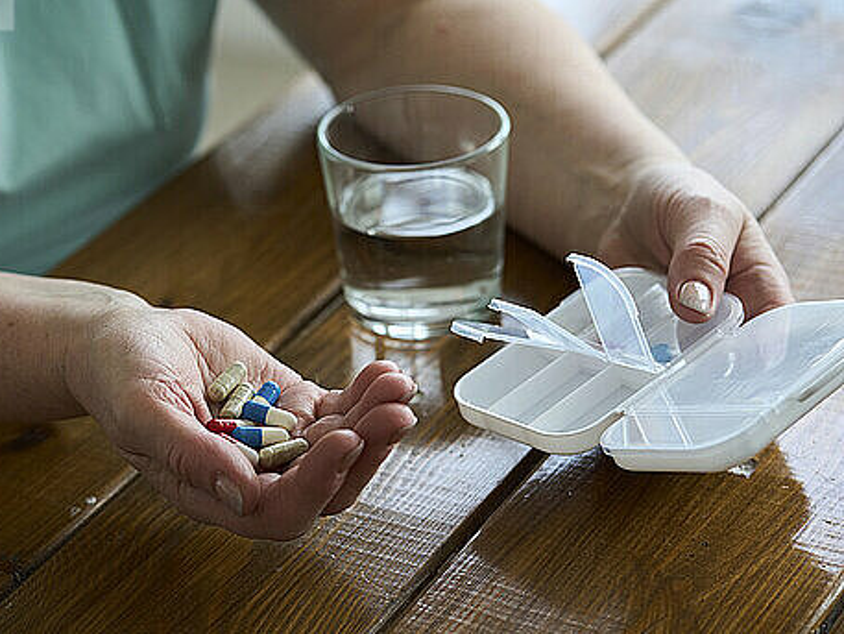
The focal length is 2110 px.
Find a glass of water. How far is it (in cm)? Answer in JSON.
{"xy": [416, 204], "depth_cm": 84.6}
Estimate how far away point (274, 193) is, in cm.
94.5
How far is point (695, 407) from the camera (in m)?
0.72
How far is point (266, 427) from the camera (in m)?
0.73
